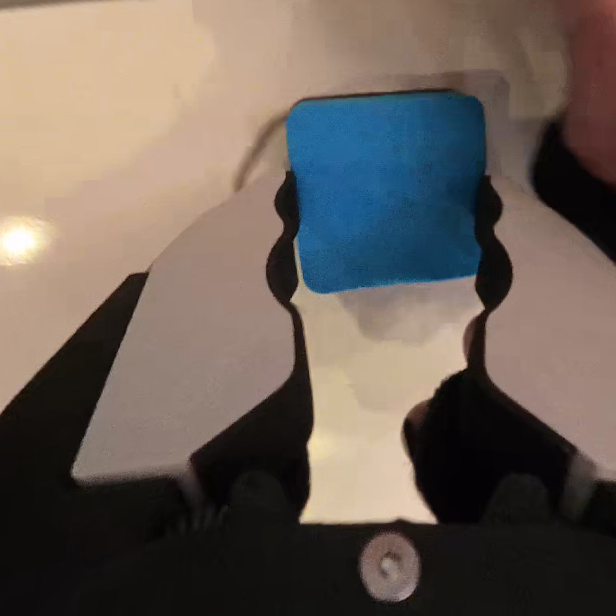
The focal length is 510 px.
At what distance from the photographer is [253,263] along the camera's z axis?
0.318 feet

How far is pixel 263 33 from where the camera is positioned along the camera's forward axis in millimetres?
131

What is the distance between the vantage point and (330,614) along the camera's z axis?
53 mm

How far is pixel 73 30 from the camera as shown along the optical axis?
0.134 metres

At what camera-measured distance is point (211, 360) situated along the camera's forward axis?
3.21 inches

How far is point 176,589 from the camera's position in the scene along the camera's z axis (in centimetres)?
5.6

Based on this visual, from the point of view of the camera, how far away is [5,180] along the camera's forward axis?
0.502 feet

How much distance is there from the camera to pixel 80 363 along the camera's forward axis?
8.4 centimetres

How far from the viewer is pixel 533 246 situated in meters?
0.094
